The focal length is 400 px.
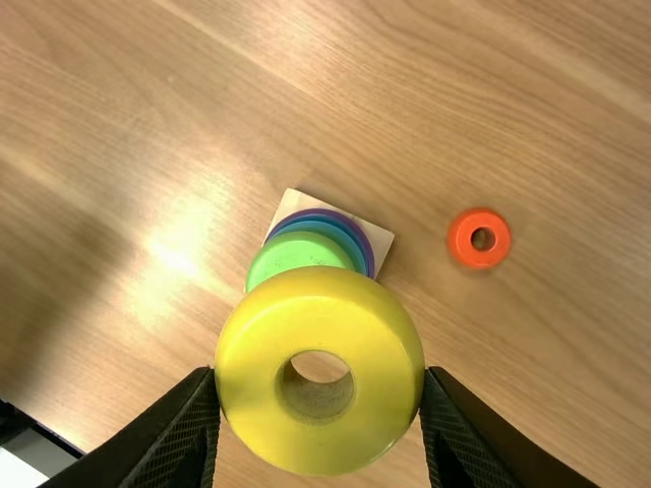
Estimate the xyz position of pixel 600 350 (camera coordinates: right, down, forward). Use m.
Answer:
(0.211, 0.079, 0.293)

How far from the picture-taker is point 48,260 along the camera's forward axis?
315mm

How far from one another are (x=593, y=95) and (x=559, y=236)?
0.103 m

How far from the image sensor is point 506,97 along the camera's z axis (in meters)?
0.283

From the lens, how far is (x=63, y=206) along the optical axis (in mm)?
311

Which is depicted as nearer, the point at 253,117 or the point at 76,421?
the point at 253,117

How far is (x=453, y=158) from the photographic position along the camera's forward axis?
28.9cm

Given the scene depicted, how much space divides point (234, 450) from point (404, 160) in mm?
266

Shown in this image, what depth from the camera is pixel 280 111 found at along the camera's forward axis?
0.966 ft

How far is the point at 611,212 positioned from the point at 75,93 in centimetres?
41.4

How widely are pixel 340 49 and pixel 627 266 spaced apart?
0.265 m

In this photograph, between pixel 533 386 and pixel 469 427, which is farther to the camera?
pixel 533 386

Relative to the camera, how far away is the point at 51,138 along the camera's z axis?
307mm

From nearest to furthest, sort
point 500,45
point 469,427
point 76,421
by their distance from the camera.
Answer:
point 469,427
point 500,45
point 76,421

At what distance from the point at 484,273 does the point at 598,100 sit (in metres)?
0.148

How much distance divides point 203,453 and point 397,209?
235 mm

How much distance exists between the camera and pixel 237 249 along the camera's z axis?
30.5cm

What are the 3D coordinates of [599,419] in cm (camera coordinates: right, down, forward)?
(21.4, 13.2, 29.7)

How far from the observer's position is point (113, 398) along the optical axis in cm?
32.0

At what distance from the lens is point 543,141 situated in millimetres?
284

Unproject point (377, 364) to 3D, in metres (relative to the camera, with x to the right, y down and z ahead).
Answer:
(0.013, 0.026, 0.086)

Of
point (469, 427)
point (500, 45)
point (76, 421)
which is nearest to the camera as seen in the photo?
point (469, 427)

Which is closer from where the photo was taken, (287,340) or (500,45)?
(287,340)
